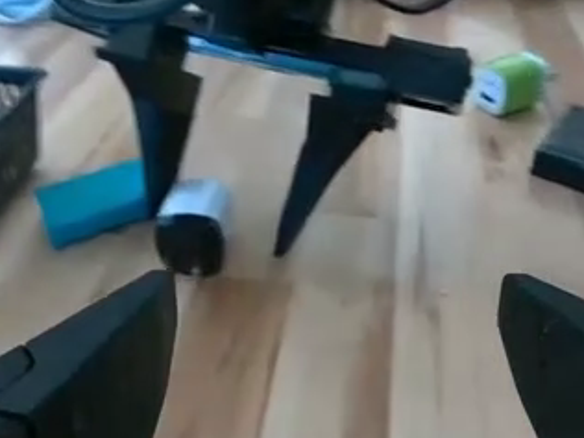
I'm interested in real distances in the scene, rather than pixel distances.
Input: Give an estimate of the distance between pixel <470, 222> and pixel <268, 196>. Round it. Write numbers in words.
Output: ten centimetres
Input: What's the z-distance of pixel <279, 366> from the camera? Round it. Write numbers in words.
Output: twenty-three centimetres
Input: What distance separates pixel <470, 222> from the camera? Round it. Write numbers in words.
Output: thirty centimetres
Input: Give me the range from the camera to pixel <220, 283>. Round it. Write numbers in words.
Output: twenty-seven centimetres
